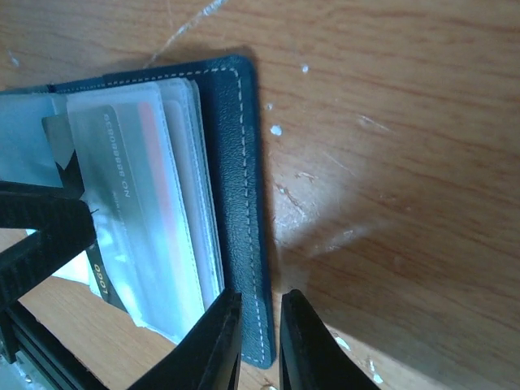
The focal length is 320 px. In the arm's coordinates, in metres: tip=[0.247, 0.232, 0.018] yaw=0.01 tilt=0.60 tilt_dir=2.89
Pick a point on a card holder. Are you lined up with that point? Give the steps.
Card holder: at (226, 79)
Where the gripper would land if it went straight down: (270, 295)
Offset right in the image ≈ -0.013 m
Offset up in the image ≈ 0.063 m
Image right, in the arm's axes = (cos(yaw), sin(yaw)) = (cos(0.01), sin(0.01)) = (1.000, 0.010)
Image up, in the arm's axes = (-sin(yaw), cos(yaw)) = (-0.010, 1.000)
Move = offset right · image right + offset up · image up = -0.013 · (1.000, 0.010) + 0.063 · (-0.010, 1.000) = (-0.014, 0.063) m
Goal = tip + move = (0.247, 0.232) + (-0.014, 0.063) = (0.233, 0.295) m
Distance to move = √((-0.014)² + 0.063²) = 0.065 m
Lined up (within 0.02 m)? 0.065 ≥ 0.02, so no
